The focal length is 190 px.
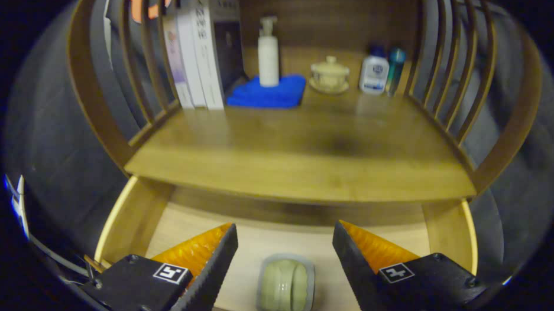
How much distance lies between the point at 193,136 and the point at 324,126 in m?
0.210

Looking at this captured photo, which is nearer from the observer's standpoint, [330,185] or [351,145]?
[330,185]

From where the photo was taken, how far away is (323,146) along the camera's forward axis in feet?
0.818

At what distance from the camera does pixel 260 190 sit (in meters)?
0.199

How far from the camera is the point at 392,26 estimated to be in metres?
0.269

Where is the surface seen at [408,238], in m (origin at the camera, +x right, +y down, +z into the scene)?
(0.204, 0.152, 0.216)

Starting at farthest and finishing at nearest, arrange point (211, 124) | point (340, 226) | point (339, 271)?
point (211, 124), point (339, 271), point (340, 226)

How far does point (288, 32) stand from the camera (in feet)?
1.112

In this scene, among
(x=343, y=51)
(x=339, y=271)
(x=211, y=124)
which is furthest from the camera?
(x=343, y=51)

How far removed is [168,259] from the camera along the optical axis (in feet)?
0.261

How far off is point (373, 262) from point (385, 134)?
24.6cm

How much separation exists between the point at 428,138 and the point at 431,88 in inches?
5.45

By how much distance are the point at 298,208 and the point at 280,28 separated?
0.427 m

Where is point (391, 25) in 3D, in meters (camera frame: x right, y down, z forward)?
(0.256, -0.343, 0.266)

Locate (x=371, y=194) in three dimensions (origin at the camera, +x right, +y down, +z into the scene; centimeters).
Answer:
(10.1, 4.9, 18.3)

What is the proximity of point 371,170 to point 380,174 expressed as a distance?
12mm

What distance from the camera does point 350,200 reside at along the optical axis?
18.2 cm

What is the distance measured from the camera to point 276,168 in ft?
0.730

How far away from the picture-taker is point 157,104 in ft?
1.000

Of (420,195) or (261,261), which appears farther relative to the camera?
(261,261)

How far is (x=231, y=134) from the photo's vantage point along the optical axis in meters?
0.282

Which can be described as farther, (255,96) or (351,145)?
(255,96)

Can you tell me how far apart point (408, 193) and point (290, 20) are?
43.5 centimetres
